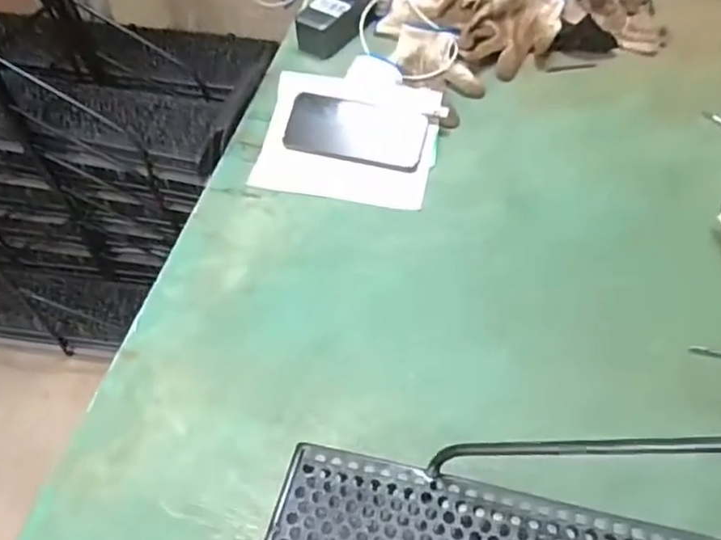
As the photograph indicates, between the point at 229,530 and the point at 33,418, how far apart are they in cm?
90.5

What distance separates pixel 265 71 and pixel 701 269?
1.910ft

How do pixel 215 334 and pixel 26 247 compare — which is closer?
pixel 215 334

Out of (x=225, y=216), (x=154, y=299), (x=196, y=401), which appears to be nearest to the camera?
(x=196, y=401)

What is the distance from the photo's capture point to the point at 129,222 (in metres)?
1.21

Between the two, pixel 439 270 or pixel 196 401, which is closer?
pixel 196 401

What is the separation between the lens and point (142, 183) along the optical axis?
1112mm

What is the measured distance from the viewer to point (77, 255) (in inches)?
50.25

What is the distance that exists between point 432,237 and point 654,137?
1.026ft

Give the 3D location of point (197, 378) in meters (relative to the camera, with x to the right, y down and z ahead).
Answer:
(-0.142, 0.095, 0.547)

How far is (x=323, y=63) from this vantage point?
0.86 meters

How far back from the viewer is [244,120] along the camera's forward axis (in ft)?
2.60

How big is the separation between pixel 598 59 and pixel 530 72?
0.10 metres

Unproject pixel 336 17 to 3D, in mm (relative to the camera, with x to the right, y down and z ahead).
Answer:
(-33, -343, 845)

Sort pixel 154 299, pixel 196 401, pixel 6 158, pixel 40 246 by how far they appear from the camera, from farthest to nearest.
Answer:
1. pixel 40 246
2. pixel 6 158
3. pixel 154 299
4. pixel 196 401

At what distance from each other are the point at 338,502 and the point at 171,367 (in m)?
0.22

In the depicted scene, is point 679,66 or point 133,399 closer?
point 133,399

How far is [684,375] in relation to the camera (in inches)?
21.41

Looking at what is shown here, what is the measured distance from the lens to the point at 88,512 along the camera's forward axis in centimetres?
46.8

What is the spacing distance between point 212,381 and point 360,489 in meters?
0.18

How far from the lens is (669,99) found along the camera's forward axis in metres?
0.80

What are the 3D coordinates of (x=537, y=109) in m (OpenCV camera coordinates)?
(0.227, -0.205, 0.794)

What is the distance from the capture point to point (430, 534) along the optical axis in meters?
0.41
